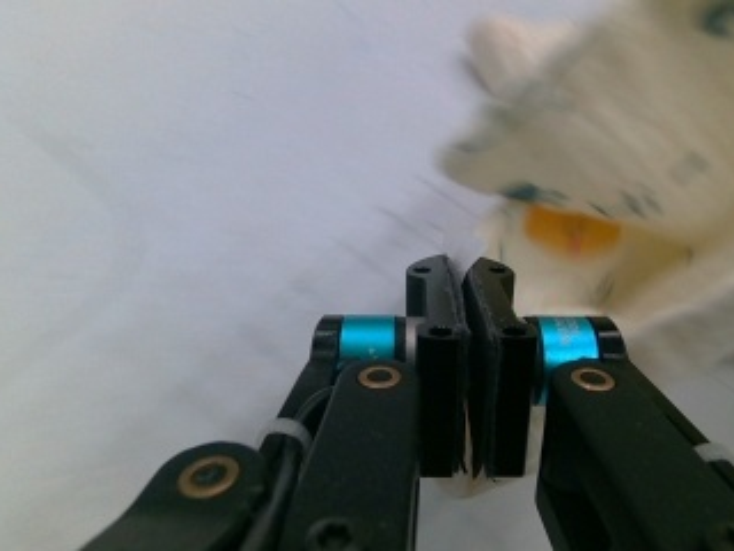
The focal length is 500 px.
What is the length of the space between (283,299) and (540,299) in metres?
0.074

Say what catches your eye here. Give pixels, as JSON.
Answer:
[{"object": "cloth", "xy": [698, 173]}]

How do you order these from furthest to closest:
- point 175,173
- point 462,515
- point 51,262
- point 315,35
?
point 315,35 → point 175,173 → point 51,262 → point 462,515

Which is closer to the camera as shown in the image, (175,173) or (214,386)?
(214,386)

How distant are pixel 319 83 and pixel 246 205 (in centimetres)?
6.8

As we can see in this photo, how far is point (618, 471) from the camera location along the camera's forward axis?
0.174 ft

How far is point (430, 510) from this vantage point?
4.54 inches

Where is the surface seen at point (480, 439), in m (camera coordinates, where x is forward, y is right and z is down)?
(0.086, 0.020, 0.029)

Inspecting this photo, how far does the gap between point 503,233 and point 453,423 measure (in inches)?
3.65

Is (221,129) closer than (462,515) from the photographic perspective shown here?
No

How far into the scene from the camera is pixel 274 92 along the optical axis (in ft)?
0.626

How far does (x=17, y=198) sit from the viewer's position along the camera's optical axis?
15.3cm

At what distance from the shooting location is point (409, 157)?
0.180m

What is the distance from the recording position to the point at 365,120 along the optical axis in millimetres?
188

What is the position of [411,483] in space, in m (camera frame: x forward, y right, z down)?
(0.054, 0.005, 0.023)

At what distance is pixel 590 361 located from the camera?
74 millimetres

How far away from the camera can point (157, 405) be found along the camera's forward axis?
124mm

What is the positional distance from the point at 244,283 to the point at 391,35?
0.141 m
